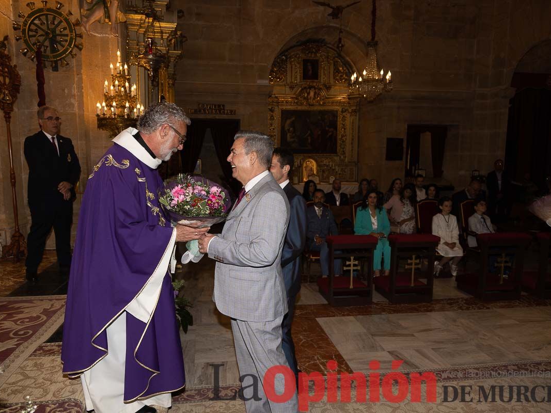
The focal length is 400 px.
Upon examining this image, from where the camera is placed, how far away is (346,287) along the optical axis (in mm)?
5256

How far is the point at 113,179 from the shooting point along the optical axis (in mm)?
2373

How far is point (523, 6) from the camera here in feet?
39.5

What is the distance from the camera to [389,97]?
13485 millimetres

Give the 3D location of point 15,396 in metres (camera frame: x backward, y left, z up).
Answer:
(-2.91, 1.92, -1.41)

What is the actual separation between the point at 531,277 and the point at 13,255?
815cm

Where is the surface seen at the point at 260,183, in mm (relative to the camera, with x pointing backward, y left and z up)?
(-2254, 88, 130)

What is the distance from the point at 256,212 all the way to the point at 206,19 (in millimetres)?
11866

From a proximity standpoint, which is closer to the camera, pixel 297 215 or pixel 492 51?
pixel 297 215

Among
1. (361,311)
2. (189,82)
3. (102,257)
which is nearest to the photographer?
(102,257)

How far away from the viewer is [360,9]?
1292 cm

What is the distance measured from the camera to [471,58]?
13978mm

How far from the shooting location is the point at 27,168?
7.30 metres

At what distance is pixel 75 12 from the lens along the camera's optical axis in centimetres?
703

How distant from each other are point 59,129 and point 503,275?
6.89m

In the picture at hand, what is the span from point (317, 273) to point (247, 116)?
7320 mm

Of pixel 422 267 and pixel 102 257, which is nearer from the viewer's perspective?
pixel 102 257

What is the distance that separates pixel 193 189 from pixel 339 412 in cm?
194

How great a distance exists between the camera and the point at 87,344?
2.32m

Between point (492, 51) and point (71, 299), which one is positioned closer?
point (71, 299)

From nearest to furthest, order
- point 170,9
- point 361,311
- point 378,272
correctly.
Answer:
1. point 361,311
2. point 378,272
3. point 170,9

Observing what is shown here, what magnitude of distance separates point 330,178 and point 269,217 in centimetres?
1279

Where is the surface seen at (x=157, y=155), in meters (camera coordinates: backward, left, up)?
(-2.60, 0.77, 0.33)
